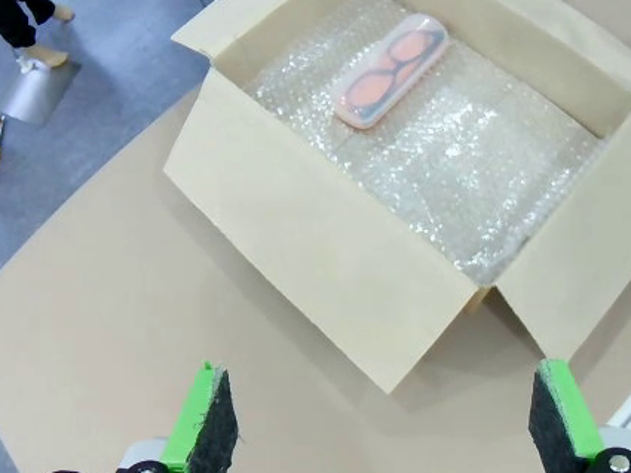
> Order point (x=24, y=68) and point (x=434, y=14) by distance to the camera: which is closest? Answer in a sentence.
Comparing point (x=24, y=68) with point (x=434, y=14), the nearer to the camera is point (x=434, y=14).
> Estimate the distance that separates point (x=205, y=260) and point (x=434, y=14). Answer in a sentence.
Going straight from point (x=205, y=260) to point (x=434, y=14) covers 39 centimeters.
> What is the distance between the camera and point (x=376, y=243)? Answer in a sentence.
Measured from the camera, point (x=376, y=243) is 45 centimeters away.
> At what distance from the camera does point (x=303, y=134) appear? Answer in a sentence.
The range from the camera to point (x=303, y=134) is 58 centimeters.
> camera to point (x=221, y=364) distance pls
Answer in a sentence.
The camera sees point (x=221, y=364) at a depth of 53 centimeters.
